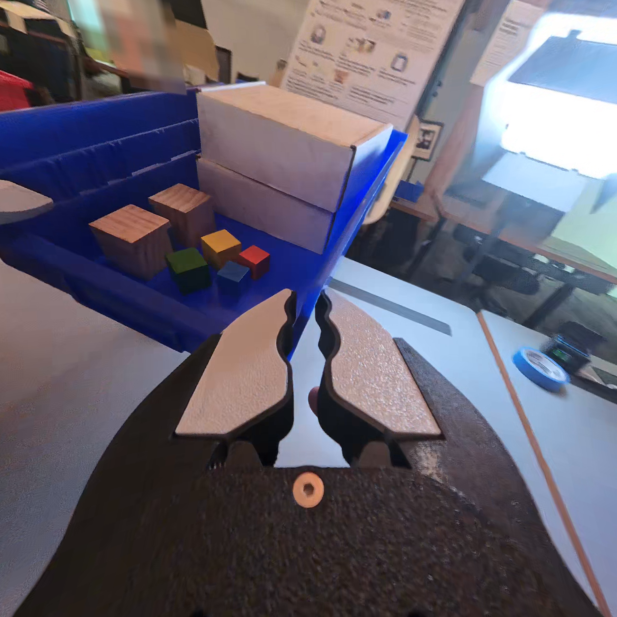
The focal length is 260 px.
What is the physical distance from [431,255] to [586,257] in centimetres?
146.9

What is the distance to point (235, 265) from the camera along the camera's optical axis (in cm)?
21.5

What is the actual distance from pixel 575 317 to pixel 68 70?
5786 millimetres

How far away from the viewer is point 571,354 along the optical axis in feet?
1.893

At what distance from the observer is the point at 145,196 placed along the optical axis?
0.785 ft

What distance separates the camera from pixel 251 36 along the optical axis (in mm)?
3693

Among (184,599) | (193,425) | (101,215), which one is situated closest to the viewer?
(184,599)

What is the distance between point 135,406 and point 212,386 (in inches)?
11.46

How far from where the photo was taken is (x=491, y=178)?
0.594 m

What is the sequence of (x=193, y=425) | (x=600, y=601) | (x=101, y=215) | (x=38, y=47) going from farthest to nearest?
1. (x=38, y=47)
2. (x=600, y=601)
3. (x=101, y=215)
4. (x=193, y=425)

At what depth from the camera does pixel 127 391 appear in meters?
0.304

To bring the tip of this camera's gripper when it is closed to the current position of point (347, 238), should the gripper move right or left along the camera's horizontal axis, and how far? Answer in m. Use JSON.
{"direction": "right", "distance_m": 0.023}

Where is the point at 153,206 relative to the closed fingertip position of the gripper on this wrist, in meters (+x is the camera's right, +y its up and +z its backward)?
(-0.136, 0.081, -0.083)

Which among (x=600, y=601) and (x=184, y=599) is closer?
(x=184, y=599)

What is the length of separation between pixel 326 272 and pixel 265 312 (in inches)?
1.51

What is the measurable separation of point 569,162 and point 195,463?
79.4cm

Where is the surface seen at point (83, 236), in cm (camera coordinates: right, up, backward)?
(-17.7, 5.7, -20.4)

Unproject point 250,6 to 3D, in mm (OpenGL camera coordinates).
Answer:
(-793, 4130, -3541)

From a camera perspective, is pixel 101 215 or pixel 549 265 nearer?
pixel 101 215

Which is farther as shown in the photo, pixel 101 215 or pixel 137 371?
pixel 137 371

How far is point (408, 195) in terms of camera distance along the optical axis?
175.6cm

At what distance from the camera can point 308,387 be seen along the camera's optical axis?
0.378m

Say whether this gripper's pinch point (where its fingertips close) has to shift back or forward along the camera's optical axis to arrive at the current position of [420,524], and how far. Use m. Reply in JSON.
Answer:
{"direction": "back", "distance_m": 0.099}

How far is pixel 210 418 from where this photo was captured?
0.067m

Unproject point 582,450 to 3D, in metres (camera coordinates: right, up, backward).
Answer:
(0.448, -0.231, -0.423)

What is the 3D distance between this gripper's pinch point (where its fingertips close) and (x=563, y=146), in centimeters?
68.6

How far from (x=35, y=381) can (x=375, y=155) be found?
0.435 metres
